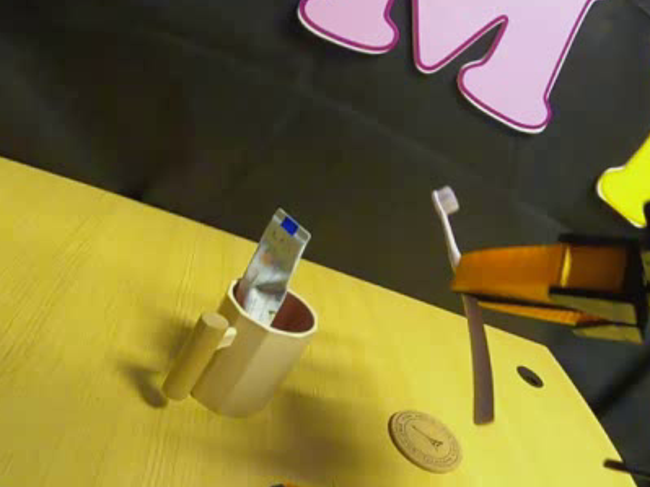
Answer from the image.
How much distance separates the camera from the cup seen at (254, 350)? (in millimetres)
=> 362 mm
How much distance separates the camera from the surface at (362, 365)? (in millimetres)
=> 556 mm
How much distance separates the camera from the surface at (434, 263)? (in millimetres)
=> 753 mm
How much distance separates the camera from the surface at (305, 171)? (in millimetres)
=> 647 mm
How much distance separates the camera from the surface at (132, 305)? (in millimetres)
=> 465 mm
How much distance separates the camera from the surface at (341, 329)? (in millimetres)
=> 605 mm
